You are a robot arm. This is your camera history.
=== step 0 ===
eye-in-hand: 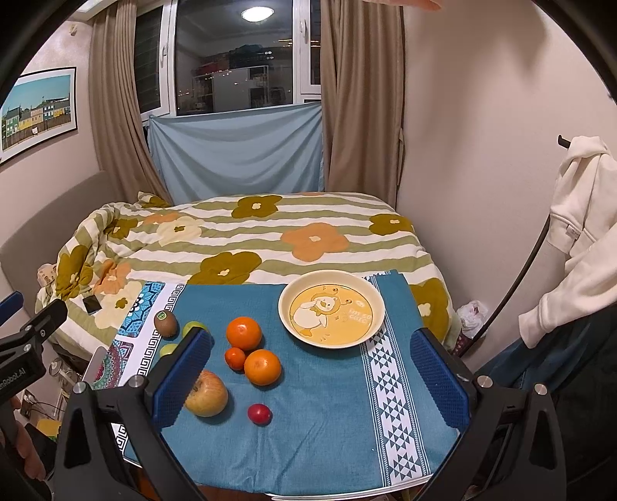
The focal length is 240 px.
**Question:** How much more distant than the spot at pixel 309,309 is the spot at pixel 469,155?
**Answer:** Something like 29 cm.

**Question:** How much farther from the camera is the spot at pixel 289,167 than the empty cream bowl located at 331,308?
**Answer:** The gap is 114 cm.

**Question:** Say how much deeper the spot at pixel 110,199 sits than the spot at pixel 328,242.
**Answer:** Roughly 25 cm farther from the camera.

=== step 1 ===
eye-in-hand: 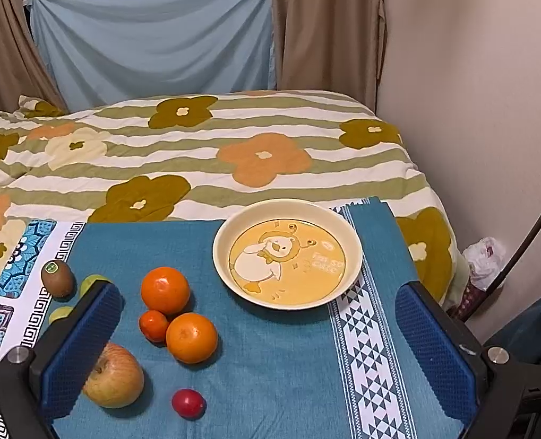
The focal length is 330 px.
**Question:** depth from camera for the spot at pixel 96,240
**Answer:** 49 cm from the camera.

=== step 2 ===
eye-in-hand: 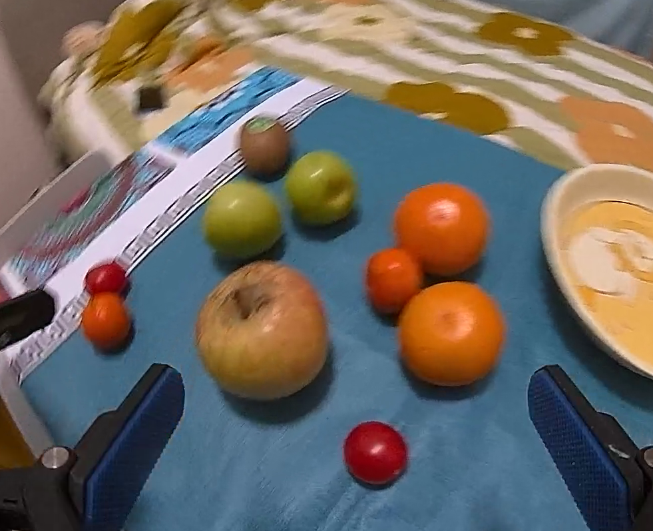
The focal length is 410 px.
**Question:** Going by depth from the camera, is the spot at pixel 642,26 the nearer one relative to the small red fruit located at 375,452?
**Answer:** No.

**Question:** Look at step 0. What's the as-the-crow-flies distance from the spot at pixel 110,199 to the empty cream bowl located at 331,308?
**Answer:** Around 182 cm, point to point.

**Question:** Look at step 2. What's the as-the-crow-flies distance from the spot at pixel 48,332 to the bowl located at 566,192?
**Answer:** Approximately 41 cm.

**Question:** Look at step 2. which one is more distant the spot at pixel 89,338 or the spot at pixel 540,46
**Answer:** The spot at pixel 540,46 is the more distant one.

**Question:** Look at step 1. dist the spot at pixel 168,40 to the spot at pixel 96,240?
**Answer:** Roughly 133 cm in a straight line.

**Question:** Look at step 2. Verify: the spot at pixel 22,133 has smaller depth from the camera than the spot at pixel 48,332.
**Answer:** No.

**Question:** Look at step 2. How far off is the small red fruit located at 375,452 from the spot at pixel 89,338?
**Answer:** roughly 20 cm

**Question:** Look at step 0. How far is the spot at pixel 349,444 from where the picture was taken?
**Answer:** Depth: 26 cm.

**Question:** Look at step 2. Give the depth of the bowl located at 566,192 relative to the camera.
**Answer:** About 26 cm from the camera.

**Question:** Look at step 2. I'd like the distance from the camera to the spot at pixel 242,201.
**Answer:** 26 cm.

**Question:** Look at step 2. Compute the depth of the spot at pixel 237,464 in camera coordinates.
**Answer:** The depth is 20 cm.

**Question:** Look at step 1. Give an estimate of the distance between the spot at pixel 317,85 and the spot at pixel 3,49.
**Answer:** About 174 cm.

